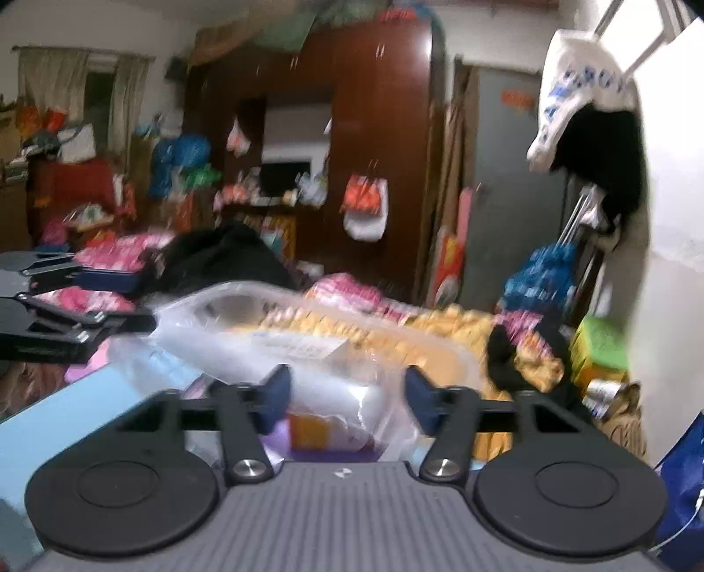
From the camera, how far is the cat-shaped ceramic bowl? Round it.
No cat-shaped ceramic bowl in view.
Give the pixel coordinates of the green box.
(598, 348)
